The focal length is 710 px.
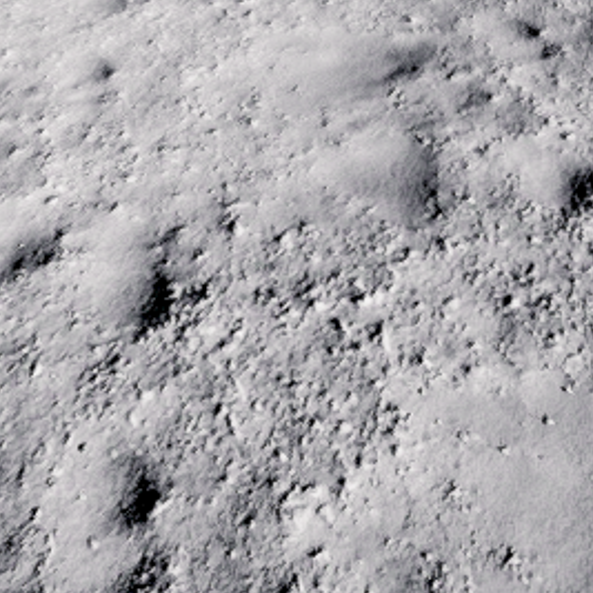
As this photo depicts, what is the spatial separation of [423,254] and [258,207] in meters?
1.20

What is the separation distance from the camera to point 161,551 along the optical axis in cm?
368

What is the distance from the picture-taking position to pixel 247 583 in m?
3.64

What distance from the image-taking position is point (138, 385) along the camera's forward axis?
430cm

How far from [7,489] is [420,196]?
3.54 metres

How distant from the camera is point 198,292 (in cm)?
481

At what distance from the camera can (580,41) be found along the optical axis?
7.22m

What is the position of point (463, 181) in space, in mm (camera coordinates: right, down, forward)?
(1192, -896, 5703)

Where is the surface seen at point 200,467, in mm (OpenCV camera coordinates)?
(-546, 922, 3994)

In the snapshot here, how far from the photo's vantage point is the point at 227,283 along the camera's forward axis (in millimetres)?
4885

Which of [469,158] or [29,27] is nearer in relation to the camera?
[469,158]

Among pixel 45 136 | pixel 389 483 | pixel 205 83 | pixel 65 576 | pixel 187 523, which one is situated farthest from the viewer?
pixel 205 83

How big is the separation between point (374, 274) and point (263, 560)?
206 centimetres

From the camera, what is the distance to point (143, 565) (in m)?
3.63

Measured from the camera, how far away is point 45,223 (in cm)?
517

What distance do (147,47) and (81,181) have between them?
199 centimetres

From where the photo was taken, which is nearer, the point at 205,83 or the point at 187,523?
the point at 187,523

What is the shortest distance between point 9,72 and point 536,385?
5.10 meters

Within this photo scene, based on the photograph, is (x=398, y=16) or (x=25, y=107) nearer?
(x=25, y=107)

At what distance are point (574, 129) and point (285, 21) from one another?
2874 mm

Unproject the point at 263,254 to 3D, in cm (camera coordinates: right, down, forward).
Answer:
(-26, -31, 508)

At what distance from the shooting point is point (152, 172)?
5623 millimetres

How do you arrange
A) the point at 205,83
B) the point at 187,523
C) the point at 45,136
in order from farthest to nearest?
the point at 205,83 > the point at 45,136 > the point at 187,523
